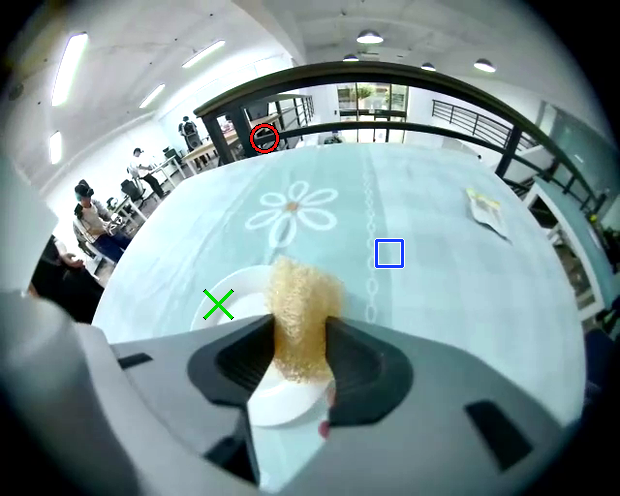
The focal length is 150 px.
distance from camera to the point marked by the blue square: 6 inches
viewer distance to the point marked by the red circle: 21 inches
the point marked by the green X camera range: 6 inches
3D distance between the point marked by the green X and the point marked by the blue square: 8 inches
